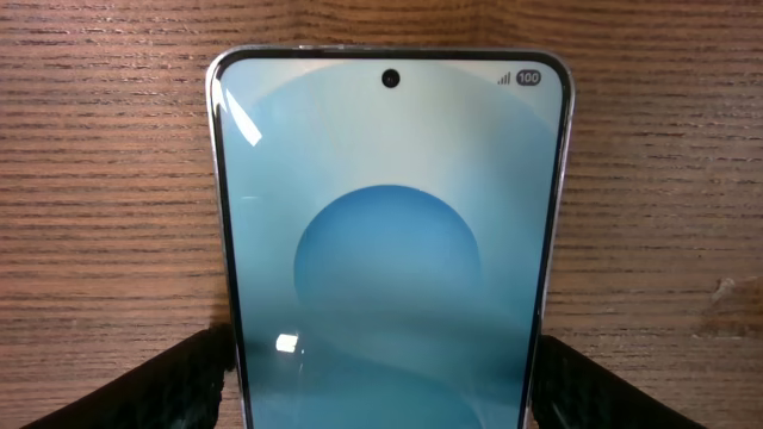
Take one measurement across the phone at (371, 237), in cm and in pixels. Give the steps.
Actual span ≈ 7.1 cm
Edge pixels: (223, 237), (552, 237)
Span in pixels = 552 − 223 = 329 px
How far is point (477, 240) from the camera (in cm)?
8.3
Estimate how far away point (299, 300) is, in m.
0.085
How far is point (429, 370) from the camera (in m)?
0.091
